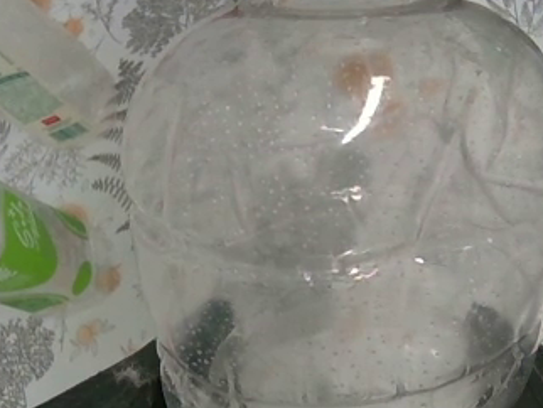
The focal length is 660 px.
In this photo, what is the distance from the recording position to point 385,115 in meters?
0.066

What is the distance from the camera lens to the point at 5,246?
1.216 ft

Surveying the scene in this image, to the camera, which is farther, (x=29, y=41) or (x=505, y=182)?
(x=29, y=41)

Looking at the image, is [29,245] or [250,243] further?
[29,245]

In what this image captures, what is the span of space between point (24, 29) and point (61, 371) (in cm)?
21.6

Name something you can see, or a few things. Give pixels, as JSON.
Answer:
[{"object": "clear bottle", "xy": [353, 218]}]

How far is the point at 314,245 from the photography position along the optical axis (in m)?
0.066

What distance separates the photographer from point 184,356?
7.9 centimetres

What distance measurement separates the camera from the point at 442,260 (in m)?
0.067

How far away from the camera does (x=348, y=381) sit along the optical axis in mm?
69

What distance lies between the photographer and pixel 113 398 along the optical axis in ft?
0.307

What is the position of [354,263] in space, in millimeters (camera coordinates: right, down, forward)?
(8, 6, 66)

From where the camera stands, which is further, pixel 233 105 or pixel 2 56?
pixel 2 56

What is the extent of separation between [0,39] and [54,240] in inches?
4.82

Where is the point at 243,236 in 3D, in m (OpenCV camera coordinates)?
(-0.003, 0.003, 0.069)

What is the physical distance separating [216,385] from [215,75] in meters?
0.035

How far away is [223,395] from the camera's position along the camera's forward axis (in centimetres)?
7.6
